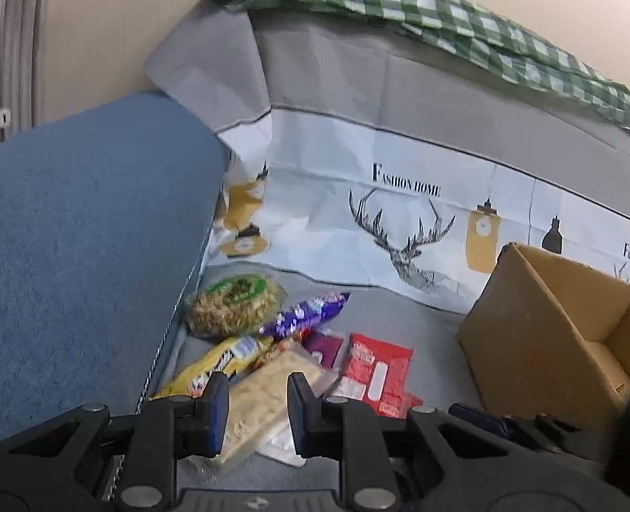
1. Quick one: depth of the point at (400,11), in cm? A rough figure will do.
52cm
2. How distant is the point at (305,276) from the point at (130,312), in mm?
287mm
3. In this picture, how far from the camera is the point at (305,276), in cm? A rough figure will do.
47cm
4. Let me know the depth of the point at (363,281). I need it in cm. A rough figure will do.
49cm
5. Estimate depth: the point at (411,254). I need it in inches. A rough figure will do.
24in
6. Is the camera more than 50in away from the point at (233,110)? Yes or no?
No
